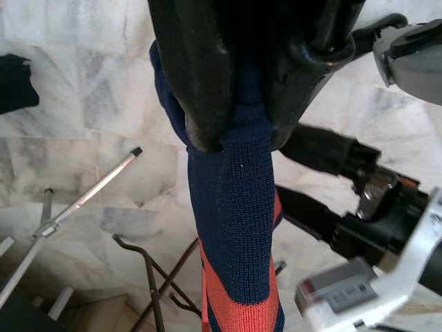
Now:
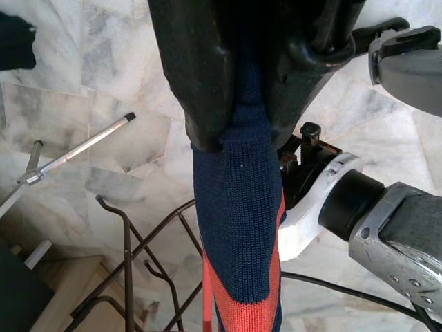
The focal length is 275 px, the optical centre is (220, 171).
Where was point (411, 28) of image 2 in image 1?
[412, 22]
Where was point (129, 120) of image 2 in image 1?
[136, 155]
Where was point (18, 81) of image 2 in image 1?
[23, 134]
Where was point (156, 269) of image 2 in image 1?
[183, 301]
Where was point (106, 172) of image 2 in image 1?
[119, 210]
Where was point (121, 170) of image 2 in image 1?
[135, 206]
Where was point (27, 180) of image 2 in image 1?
[43, 233]
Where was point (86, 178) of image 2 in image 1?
[100, 219]
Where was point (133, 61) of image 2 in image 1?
[133, 97]
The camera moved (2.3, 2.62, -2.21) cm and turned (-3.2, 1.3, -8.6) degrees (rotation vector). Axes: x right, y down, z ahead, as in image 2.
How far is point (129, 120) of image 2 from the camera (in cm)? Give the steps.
Same point in image 1: (136, 155)
Lens distortion: small
Corrected for the turn = (136, 155) rotated by (3.2, -1.3, 8.6) degrees = (133, 126)
Parallax in y = 126 - 120 = 6 px, too small to triangulate
Depth ≈ 90.5 cm
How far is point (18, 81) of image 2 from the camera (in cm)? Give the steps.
Same point in image 1: (23, 134)
Lens distortion: small
Corrected for the turn = (23, 134) rotated by (3.2, -1.3, 8.6) degrees = (20, 87)
Parallax in y = 87 - 81 = 6 px, too small to triangulate
Depth ≈ 91.5 cm
